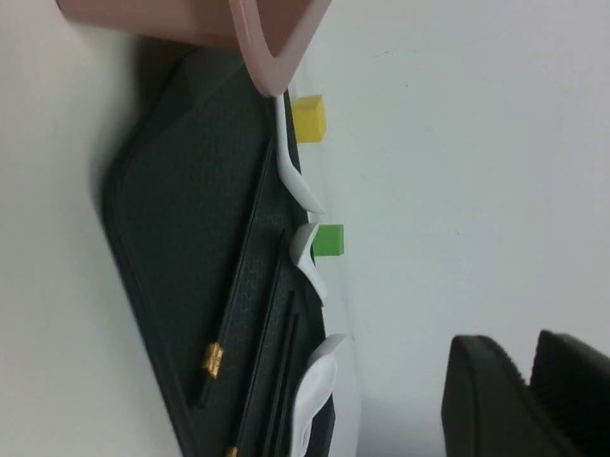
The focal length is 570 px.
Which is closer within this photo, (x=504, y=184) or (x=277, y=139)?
(x=277, y=139)

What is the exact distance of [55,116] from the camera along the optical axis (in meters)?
0.232

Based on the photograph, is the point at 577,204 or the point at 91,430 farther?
the point at 577,204

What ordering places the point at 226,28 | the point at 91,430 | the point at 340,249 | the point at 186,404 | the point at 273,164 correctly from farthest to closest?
1. the point at 340,249
2. the point at 273,164
3. the point at 186,404
4. the point at 91,430
5. the point at 226,28

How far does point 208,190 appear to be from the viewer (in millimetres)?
372

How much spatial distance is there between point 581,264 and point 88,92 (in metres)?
0.685

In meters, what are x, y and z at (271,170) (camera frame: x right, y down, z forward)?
(-0.030, -0.052, 0.507)

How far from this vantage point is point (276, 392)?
0.478 metres

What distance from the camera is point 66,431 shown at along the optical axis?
0.765ft

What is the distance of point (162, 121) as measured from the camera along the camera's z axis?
0.293m

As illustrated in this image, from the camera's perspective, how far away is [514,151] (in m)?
0.686

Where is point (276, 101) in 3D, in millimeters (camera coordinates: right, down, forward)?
(-25, -112, 506)

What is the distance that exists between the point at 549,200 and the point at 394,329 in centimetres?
31.4

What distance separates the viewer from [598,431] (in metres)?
0.093

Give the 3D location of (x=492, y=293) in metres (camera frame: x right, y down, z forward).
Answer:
(0.265, 0.092, 0.817)

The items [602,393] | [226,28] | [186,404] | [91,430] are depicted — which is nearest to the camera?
[602,393]

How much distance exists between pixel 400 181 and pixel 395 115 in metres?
0.092

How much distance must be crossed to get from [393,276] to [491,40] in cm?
35.8

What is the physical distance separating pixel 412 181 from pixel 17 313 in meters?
0.592

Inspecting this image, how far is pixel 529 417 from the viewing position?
0.289 ft

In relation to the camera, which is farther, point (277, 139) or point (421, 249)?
point (421, 249)

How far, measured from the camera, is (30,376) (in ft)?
0.703

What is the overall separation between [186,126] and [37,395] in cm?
17.7
